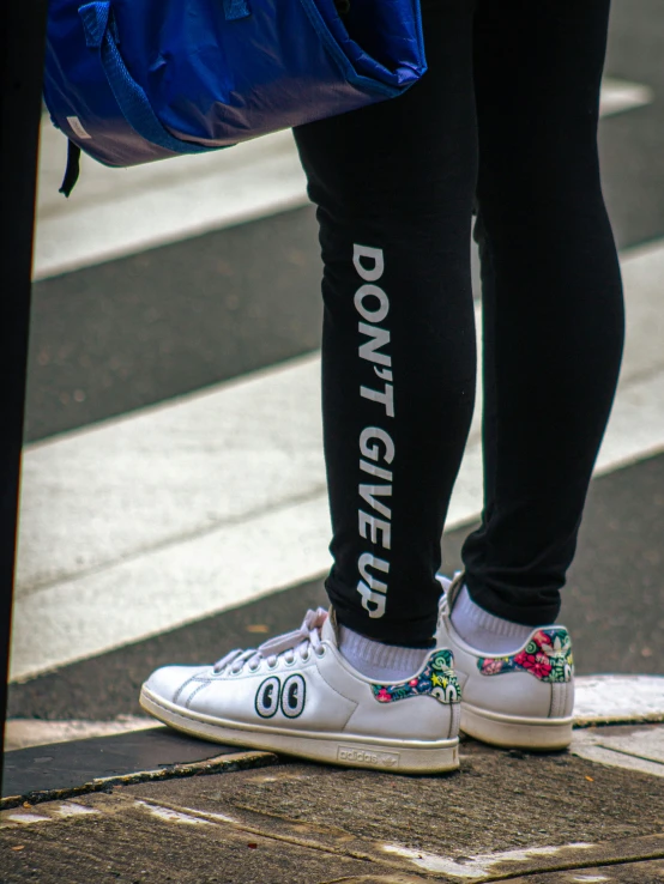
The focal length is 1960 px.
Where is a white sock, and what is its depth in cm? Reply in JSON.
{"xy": [486, 627], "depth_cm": 171.9}
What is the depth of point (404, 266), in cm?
153.2
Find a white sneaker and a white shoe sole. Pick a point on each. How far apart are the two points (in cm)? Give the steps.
White sneaker: at (315, 704), depth ~ 163.5 cm
White shoe sole: at (313, 743), depth ~ 163.4 cm
Gap in the image plane ~ 3.2 cm
Depth gap = 163.5 - 163.4 = 0.1 cm
Straight-line distance = sqrt(gap in the image plane**2 + depth gap**2) = sqrt(3.2**2 + 0.1**2) = 3.2 cm
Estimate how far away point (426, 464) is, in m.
1.56
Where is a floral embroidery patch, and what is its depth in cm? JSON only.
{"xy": [537, 658], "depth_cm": 169.9}
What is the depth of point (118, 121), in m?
1.42
